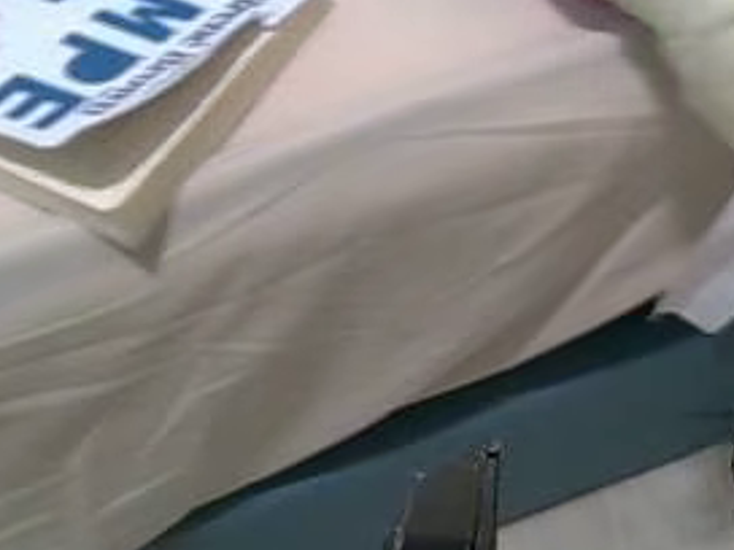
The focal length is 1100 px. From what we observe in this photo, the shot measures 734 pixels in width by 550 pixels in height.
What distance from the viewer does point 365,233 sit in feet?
1.686

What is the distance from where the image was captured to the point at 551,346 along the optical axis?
605 mm

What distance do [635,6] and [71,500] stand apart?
37.9cm

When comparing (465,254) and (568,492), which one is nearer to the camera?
(465,254)

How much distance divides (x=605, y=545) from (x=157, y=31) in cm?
53.3

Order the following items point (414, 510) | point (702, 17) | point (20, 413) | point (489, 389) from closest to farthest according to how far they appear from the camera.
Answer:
point (414, 510) < point (702, 17) < point (20, 413) < point (489, 389)

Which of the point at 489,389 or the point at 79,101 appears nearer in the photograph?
the point at 79,101

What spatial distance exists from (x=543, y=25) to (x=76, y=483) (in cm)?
33.1

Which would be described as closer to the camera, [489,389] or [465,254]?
[465,254]

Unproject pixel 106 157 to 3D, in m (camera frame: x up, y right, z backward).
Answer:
(0.045, -0.101, -0.454)

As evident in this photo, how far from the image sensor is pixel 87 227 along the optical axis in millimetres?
487

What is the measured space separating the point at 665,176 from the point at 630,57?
6.7 centimetres

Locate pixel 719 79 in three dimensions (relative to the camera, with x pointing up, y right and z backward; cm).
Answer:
(8.1, 14.6, -44.7)

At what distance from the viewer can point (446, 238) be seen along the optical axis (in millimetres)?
527

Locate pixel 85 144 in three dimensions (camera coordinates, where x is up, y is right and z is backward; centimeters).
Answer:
(5.1, -11.0, -45.6)

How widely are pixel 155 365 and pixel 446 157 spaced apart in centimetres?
17.2

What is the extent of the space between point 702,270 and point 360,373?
0.205 meters

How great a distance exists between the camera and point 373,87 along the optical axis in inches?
19.65

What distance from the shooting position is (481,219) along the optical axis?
523 mm

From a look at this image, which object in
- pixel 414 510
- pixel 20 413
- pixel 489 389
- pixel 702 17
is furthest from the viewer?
pixel 489 389

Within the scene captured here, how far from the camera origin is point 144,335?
527 millimetres

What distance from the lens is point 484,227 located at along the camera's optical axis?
52.6 cm

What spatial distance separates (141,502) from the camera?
61.4 cm
